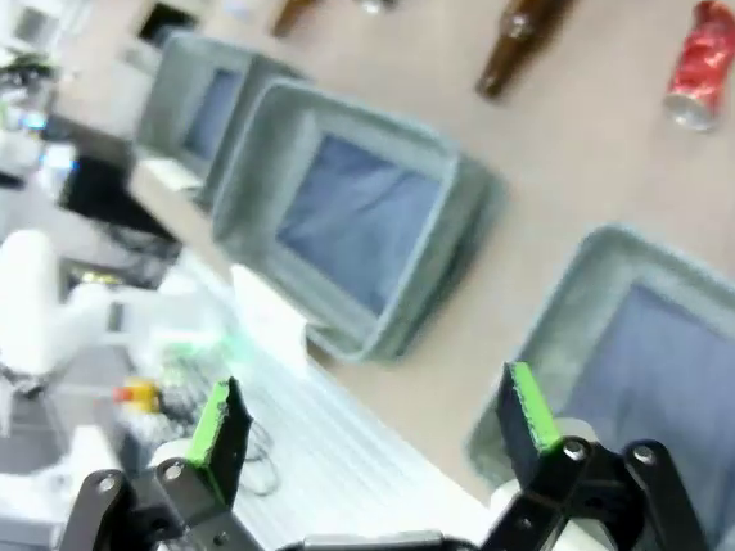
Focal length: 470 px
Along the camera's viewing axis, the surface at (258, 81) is 22.2 inches out.
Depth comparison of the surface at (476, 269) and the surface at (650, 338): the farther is the surface at (476, 269).
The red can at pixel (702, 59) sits 11.9 inches from the camera.
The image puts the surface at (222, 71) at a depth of 29.1 inches.
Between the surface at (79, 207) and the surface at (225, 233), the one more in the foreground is the surface at (225, 233).
